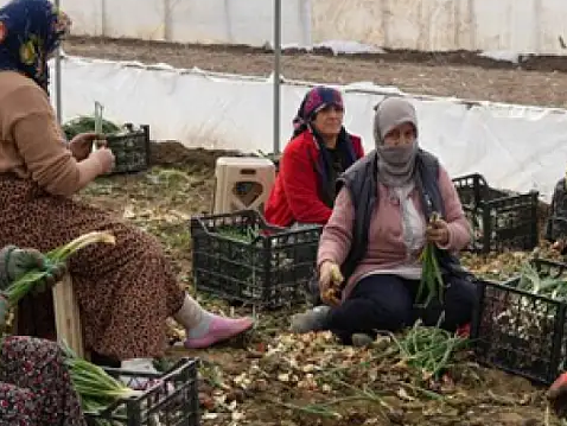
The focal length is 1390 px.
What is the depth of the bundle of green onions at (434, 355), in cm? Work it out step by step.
Edge pixels: (392, 337), (467, 337)
Real size ~ 34.0 cm
Size in pixels = 467 - 392 = 75 px
Depth = focal length * real size / size in pixels = 1390 * 34.0 / 75 = 630.1 cm
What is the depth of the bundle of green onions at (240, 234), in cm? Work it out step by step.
Edge pixels: (215, 230), (259, 238)
Real size ~ 23.5 cm
Size in pixels = sqrt((259 - 215)**2 + (238 - 230)**2) = 45 px
Depth = focal length * real size / size in pixels = 1390 * 23.5 / 45 = 725.9 cm
